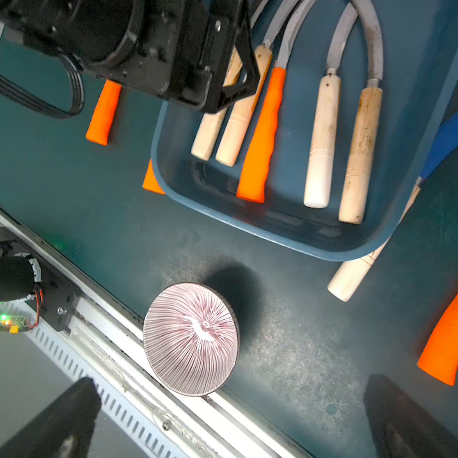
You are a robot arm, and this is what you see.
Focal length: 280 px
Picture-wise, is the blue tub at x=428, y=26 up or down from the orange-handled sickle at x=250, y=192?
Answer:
up
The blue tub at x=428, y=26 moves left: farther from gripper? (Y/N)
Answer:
N
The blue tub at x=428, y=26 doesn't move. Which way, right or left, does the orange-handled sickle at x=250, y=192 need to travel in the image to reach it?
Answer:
right
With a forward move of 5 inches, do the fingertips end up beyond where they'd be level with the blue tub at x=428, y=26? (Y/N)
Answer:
N
